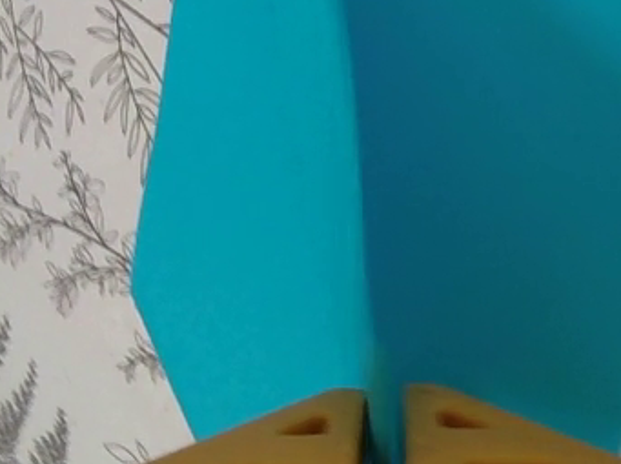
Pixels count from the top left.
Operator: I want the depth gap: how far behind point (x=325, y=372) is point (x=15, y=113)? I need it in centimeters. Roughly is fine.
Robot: 3
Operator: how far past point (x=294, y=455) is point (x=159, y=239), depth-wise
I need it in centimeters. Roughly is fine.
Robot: 7
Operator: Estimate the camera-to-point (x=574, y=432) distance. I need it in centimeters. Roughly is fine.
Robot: 11
